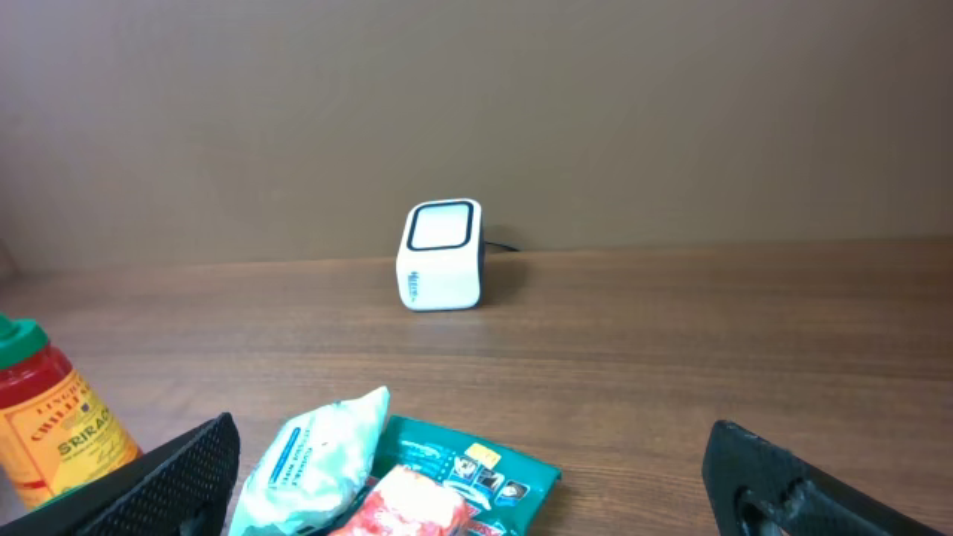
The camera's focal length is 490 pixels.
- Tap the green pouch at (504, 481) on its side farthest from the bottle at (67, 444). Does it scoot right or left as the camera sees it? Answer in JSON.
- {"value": "left"}
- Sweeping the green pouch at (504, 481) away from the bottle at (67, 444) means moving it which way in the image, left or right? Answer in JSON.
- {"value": "right"}
